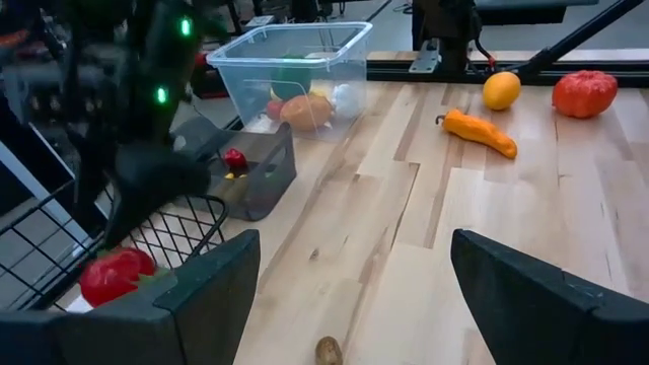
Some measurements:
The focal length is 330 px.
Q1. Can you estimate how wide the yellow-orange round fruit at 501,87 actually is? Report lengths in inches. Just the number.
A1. 2.2

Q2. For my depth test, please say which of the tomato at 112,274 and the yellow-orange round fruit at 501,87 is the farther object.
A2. yellow-orange round fruit

